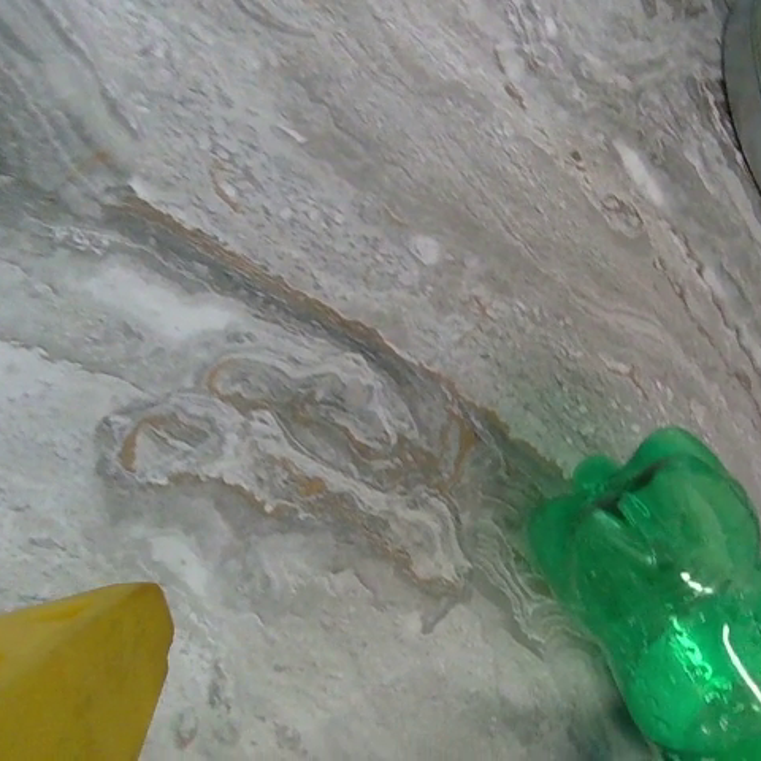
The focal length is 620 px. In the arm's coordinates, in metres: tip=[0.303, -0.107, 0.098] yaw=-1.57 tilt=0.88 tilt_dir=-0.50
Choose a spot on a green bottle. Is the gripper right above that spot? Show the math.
Green bottle: at (649, 554)
Spot straight below the gripper: (319, 598)
Error right in the picture: about 0.070 m
Error up in the picture: about 0.011 m
Picture right, in the arm's axes = (cos(yaw), sin(yaw)) = (cos(-1.57), sin(-1.57)) = (0.001, -1.000)
Picture up, in the arm's axes = (-sin(yaw), cos(yaw)) = (1.000, 0.001)
Move = error right * picture right + error up * picture up = 0.070 * (0.001, -1.000) + 0.011 * (1.000, 0.001) = (0.011, -0.070) m
New position = tip + move = (0.303, -0.107) + (0.011, -0.070) = (0.314, -0.177) m
Distance to move = sqrt(0.011^2 + (-0.070)^2) = 0.071 m
Lined up (within 0.02 m)? 0.071 >= 0.02, so no
